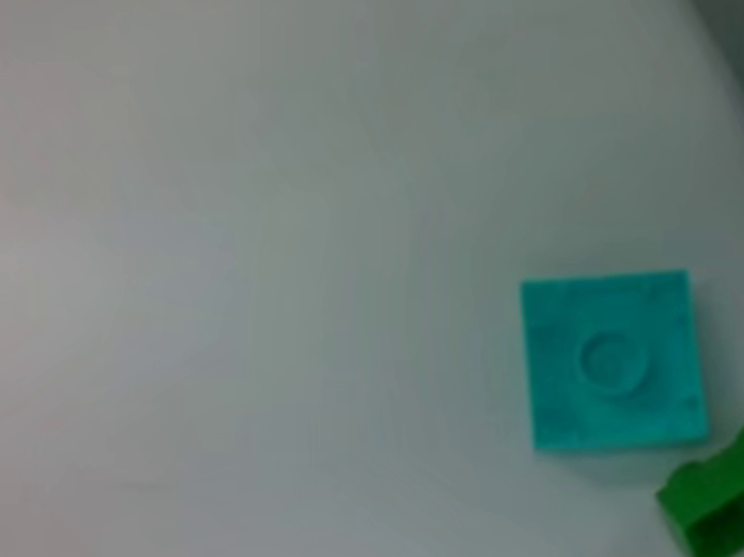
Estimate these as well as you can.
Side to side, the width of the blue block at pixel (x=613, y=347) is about 0.032 m.
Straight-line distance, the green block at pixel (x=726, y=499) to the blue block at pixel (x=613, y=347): 0.034 m.
